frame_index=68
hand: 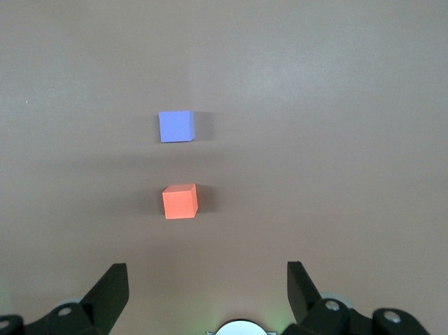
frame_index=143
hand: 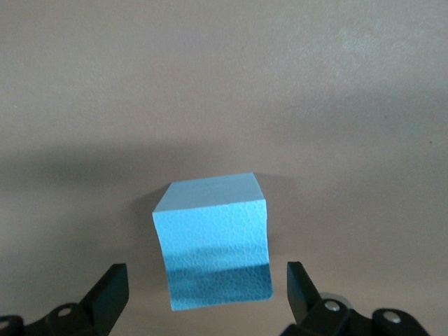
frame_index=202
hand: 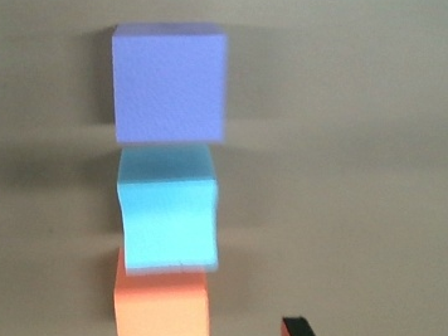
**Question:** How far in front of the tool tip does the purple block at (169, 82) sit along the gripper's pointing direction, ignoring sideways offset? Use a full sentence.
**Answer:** Only counting the approach direction, the purple block at (169, 82) is forward of the fingertip plane by 3.9 inches.

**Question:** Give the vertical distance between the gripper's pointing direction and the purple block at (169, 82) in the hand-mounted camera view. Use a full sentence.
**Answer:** In end-effector coordinates, the vertical delta from the gripper's pointing axis to the purple block at (169, 82) is 3.3 inches up.

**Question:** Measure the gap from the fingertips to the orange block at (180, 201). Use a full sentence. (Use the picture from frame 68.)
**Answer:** The straight-line distance between the gripper tips and the orange block at (180, 201) is 16.4 inches.

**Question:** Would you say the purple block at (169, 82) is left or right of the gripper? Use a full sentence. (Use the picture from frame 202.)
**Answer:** To center on the purple block at (169, 82), the arm must translate right.

